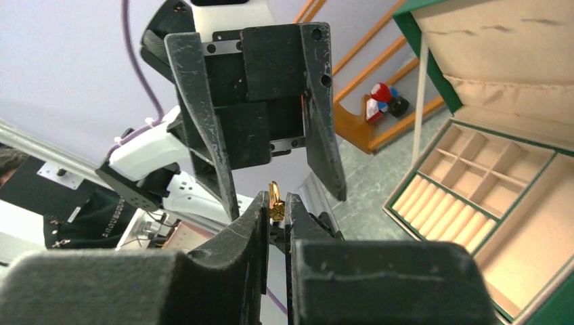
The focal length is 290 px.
[INFO] closer one (the spot at pixel (421,83), the spot at pixel (177,78)): The spot at pixel (177,78).
[INFO] closer one (the spot at pixel (40,81), the spot at pixel (324,126)): The spot at pixel (324,126).
[INFO] closer one (the spot at pixel (376,213), the spot at pixel (329,129)): The spot at pixel (329,129).
